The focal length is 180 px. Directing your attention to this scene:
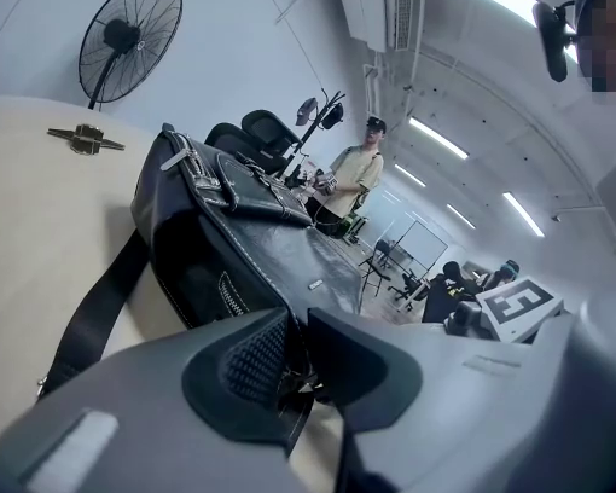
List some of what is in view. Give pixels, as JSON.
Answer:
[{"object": "shoulder strap", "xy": [94, 320]}]

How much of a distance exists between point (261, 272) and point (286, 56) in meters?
2.328

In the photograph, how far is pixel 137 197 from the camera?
147mm

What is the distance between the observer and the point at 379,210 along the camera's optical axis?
4.257 meters

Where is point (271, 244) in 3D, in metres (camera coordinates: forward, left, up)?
(0.188, 0.038, 0.002)

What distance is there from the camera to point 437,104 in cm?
230.0

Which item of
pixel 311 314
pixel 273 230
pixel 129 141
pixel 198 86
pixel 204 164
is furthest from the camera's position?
pixel 198 86

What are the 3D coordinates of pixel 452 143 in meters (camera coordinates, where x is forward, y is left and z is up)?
(2.280, -2.394, 1.591)

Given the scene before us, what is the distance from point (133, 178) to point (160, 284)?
0.233 m

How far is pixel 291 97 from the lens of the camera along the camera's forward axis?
70.17 inches

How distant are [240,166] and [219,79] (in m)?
1.646

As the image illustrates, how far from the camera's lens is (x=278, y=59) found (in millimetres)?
1278

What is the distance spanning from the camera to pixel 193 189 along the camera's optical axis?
0.416 ft

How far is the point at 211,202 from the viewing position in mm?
135

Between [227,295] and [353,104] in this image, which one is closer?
[227,295]

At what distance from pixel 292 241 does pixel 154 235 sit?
156 millimetres

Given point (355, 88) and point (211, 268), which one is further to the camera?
point (355, 88)

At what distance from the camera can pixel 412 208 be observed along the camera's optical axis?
4286mm
